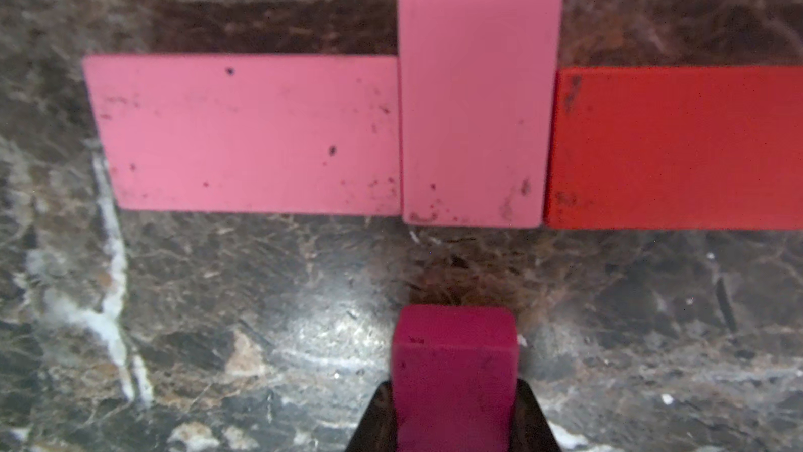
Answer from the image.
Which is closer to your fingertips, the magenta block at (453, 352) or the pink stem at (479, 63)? the magenta block
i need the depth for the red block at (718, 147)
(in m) 0.065 meters
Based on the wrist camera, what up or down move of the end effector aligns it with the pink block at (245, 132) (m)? up by 0.069 meters
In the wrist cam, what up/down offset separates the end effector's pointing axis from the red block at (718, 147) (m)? up by 0.068 meters
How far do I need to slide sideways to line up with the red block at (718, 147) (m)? right by 0.051 meters
